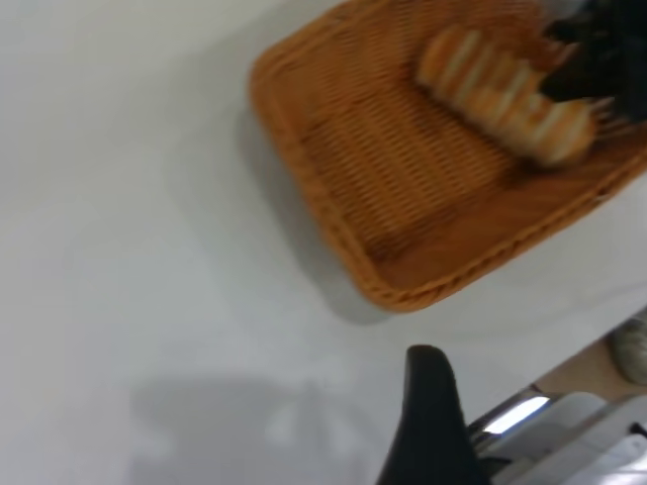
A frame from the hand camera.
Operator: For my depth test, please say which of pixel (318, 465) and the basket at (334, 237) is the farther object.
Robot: pixel (318, 465)
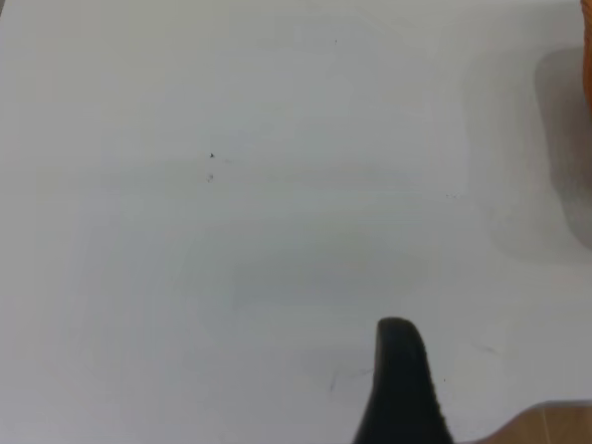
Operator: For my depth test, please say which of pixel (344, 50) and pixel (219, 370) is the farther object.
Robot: pixel (344, 50)
